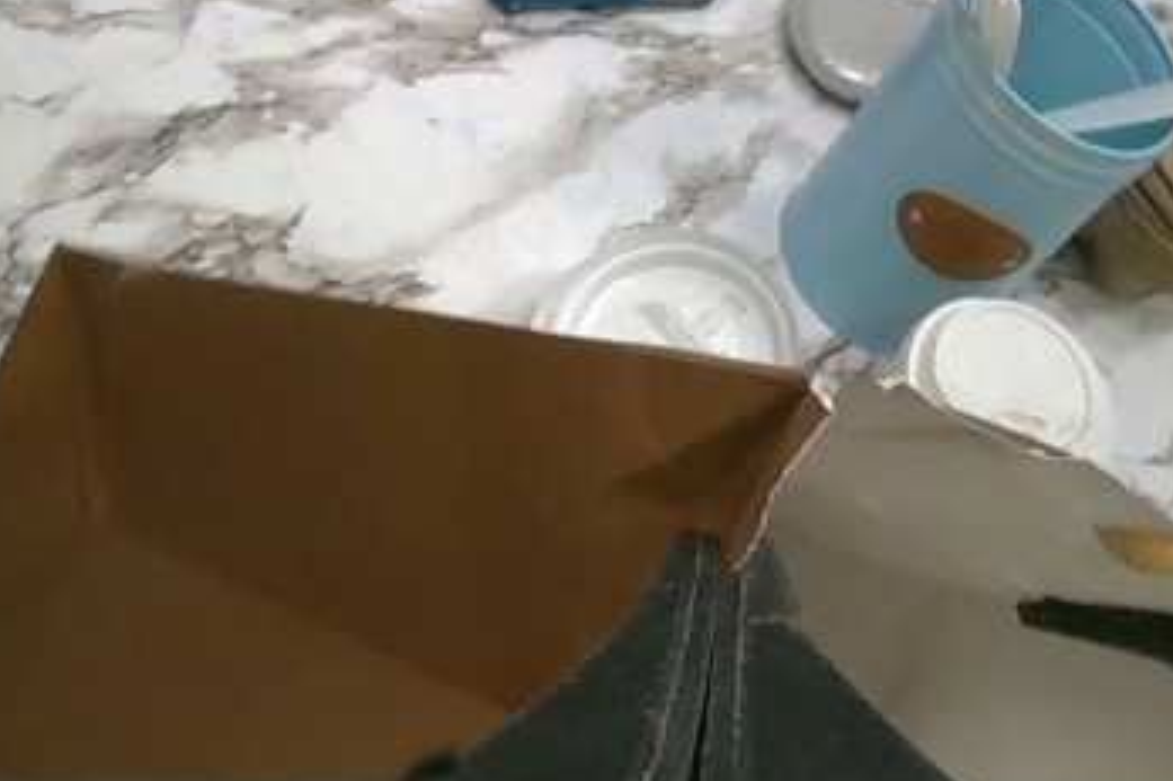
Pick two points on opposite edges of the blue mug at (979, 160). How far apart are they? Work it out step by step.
True size ≈ 9.6 cm
Edge pixels: (890, 70), (1062, 243)
Size in pixels = √((1062 − 890)² + (243 − 70)²) = 244 px
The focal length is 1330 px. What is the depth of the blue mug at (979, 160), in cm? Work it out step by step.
Distance from the camera = focal length × true size ÷ size in pixels = 1330 × 9.6 ÷ 244 = 52.3 cm
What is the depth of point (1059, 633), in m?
0.252
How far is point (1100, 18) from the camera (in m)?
0.551
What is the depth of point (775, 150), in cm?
63.1
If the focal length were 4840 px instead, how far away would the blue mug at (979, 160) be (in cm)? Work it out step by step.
Distance from the camera = focal length × true size ÷ size in pixels = 4840 × 9.6 ÷ 244 = 190.4 cm
